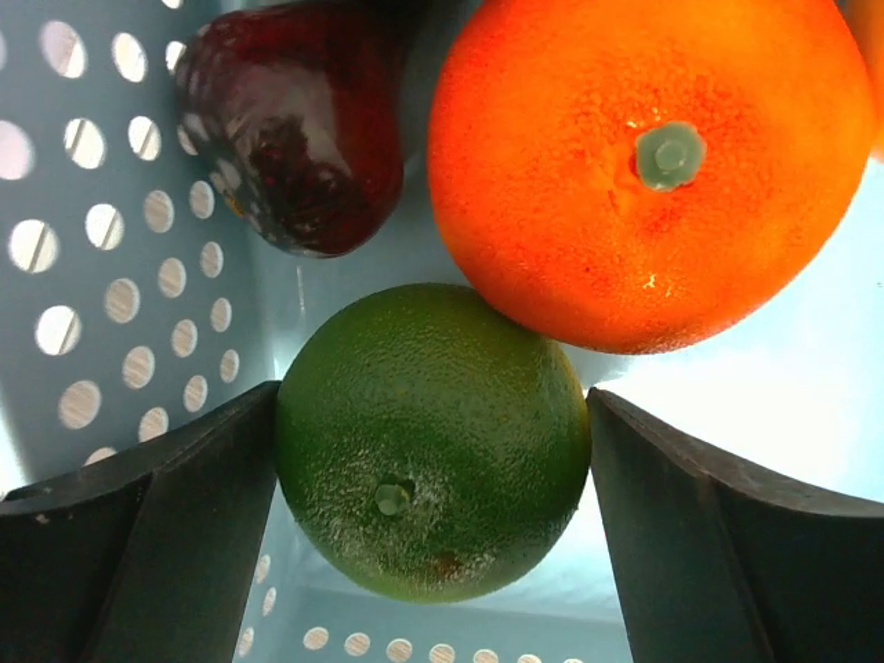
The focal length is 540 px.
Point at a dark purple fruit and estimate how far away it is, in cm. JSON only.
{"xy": [297, 131], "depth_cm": 10.7}
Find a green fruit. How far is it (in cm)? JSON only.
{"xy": [431, 442], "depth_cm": 10.7}
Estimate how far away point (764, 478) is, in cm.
8.3
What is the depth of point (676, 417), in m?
0.160
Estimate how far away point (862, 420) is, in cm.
15.2
